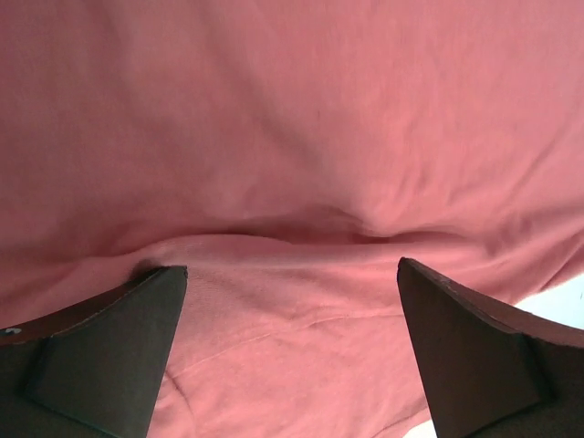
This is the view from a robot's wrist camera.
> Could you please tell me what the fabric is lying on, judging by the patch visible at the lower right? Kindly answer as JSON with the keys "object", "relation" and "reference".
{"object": "fabric", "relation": "on", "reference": "pale surface"}
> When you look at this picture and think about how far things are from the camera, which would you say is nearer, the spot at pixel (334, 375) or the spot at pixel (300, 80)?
The spot at pixel (300, 80)
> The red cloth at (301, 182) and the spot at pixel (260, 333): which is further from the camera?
The spot at pixel (260, 333)
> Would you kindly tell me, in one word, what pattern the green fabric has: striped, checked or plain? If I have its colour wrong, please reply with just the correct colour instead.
Reddish-pink
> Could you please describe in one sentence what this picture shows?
A close-up view of a rumpled, reddish-pink piece of fabric with a raised fold across it, seen between two dark gripper fingers, with a small patch of pale surface at the lower right.
